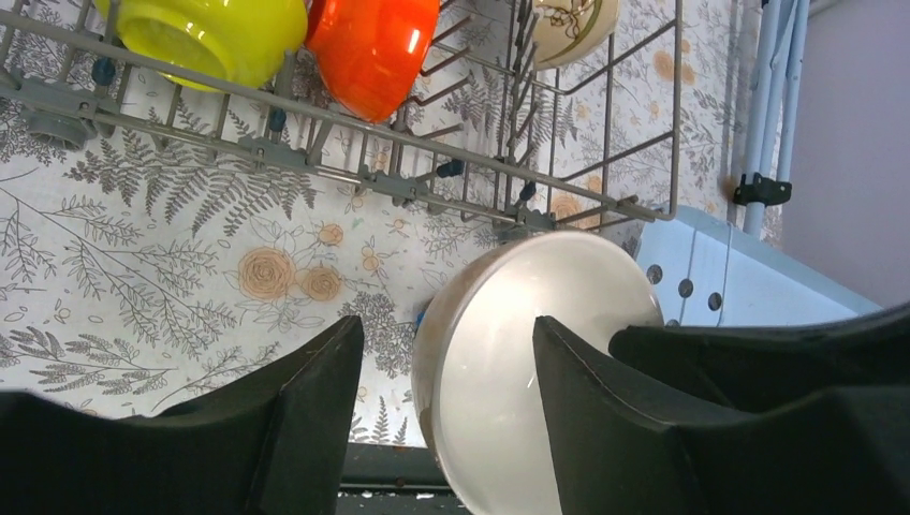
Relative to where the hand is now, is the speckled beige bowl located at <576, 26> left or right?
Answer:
right
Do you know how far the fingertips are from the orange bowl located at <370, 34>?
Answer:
20.8 cm
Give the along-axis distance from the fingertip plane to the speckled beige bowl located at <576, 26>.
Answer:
27.9 cm
